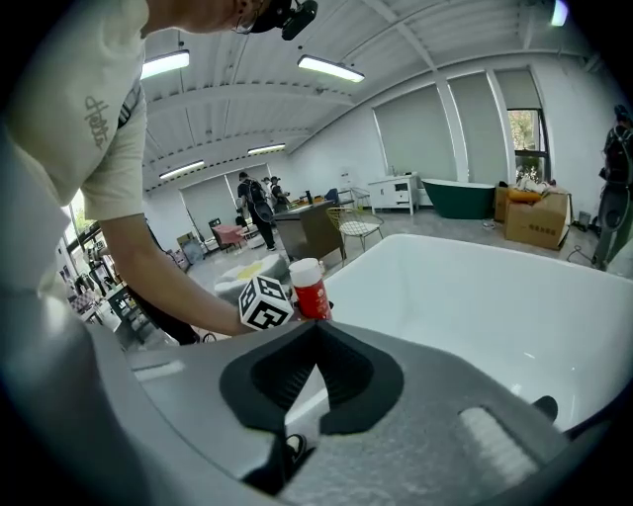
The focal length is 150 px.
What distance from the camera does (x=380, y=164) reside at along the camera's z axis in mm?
3035

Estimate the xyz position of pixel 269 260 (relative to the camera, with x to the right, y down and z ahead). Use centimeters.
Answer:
(-59.0, 11.0, 179.7)

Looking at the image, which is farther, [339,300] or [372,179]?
[372,179]

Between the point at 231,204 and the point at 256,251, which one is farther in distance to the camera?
the point at 231,204

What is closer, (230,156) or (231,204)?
(230,156)

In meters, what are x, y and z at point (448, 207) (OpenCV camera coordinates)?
(2.089, -0.710, 1.881)

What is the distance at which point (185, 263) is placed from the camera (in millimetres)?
3967

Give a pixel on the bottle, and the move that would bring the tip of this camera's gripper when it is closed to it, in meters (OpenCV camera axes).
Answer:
[310,289], offset (-0.006, 0.014, 0.154)

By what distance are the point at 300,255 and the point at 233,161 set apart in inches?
185.73

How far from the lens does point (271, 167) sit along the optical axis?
4878mm

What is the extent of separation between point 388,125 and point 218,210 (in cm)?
547.6

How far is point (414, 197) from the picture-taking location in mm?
2595

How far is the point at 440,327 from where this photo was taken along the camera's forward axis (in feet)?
2.15

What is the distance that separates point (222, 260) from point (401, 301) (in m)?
4.01

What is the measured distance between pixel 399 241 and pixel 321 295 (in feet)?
2.23

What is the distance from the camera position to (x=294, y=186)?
5481 mm

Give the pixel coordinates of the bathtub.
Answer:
[475, 296]

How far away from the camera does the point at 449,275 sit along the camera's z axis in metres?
0.59

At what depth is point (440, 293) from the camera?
0.65 meters
